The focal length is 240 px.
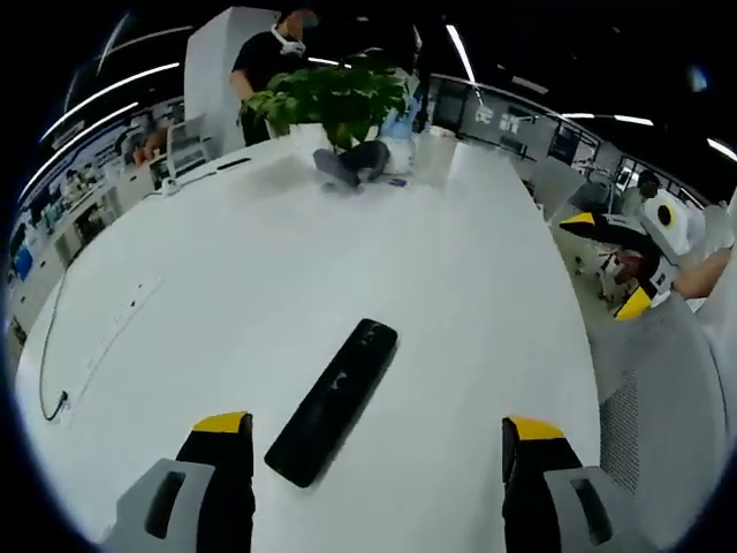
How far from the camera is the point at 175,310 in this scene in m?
0.22

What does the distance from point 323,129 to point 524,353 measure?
0.54m

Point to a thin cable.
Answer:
(43, 371)

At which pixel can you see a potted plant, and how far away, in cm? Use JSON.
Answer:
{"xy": [328, 98], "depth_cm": 36.0}

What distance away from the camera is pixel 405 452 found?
157 mm

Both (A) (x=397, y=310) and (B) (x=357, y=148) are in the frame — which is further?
(B) (x=357, y=148)

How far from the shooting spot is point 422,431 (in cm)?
16.9

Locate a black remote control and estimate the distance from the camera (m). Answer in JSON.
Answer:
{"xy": [334, 400], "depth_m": 0.170}

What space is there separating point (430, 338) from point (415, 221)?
0.22 m

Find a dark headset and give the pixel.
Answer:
(351, 161)

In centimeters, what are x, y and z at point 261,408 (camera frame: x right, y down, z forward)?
(-9.8, 9.2, 16.7)

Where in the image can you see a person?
(271, 52)

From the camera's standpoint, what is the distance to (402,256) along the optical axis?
31.8 centimetres

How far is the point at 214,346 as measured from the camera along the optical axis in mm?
197

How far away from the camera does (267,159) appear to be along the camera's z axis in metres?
0.62

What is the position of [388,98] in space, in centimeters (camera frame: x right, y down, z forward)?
(1.5, -41.5, 39.1)

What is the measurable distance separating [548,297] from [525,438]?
29.0 cm

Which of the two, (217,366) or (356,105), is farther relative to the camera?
(356,105)

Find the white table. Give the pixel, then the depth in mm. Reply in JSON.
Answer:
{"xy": [265, 265], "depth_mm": 281}

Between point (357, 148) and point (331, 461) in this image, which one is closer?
point (331, 461)

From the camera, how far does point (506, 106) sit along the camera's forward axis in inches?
145.64

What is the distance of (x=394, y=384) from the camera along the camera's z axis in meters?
0.20

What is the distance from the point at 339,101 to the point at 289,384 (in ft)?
1.63
